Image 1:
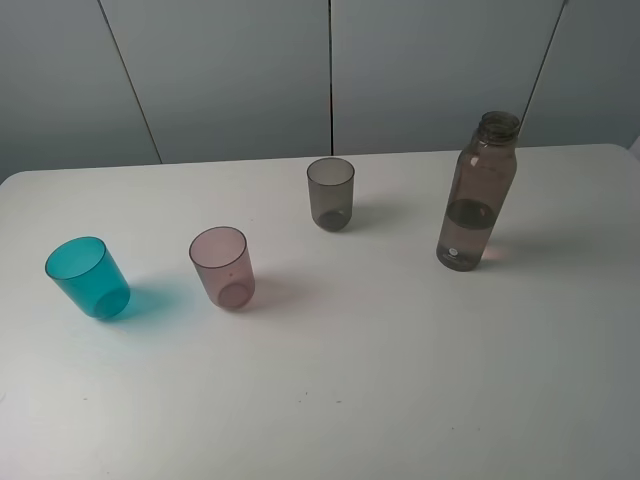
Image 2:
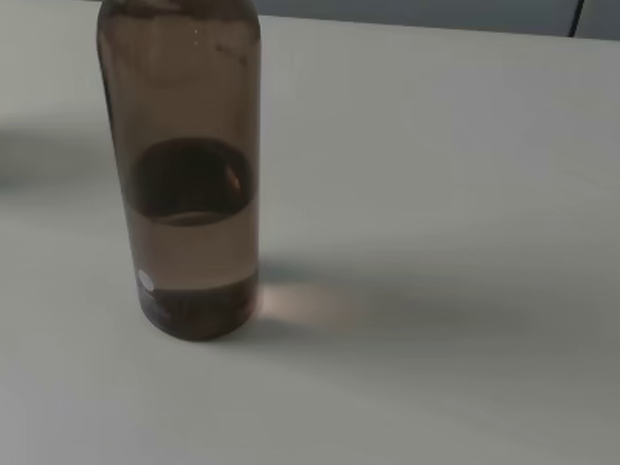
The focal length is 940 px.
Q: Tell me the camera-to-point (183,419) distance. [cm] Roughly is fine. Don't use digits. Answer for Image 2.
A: forty-one centimetres
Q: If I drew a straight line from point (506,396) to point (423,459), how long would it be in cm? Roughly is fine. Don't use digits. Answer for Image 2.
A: five centimetres
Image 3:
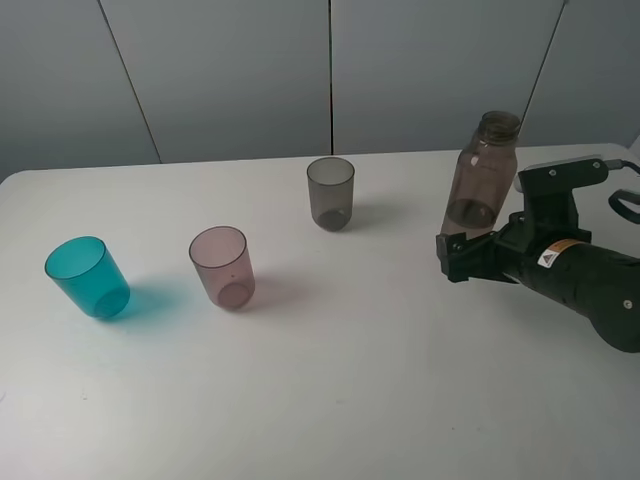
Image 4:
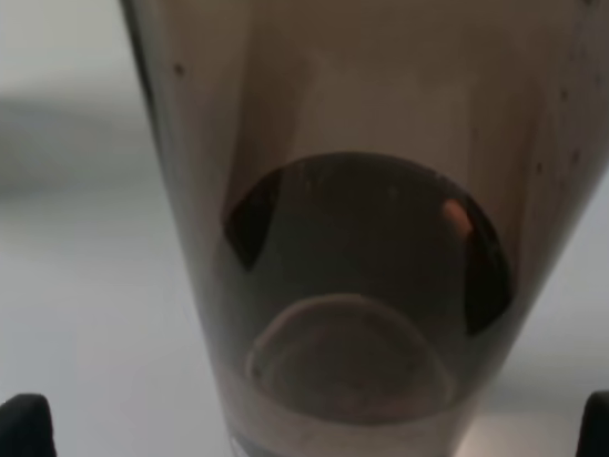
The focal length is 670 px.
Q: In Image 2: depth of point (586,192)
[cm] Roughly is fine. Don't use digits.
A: fifty-three centimetres
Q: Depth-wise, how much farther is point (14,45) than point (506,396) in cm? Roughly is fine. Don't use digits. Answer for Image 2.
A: sixteen centimetres
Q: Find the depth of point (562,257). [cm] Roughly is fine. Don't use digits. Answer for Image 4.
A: twenty-three centimetres
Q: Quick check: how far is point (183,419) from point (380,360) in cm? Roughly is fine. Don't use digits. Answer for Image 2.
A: ten centimetres
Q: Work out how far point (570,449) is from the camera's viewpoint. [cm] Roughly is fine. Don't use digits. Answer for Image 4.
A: nineteen centimetres
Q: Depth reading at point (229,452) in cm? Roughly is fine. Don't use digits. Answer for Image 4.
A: nineteen centimetres
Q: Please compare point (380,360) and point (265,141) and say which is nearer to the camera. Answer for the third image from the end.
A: point (380,360)
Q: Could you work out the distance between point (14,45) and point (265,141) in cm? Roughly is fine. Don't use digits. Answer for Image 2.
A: eighteen centimetres
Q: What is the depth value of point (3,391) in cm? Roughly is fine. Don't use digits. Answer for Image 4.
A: nineteen centimetres
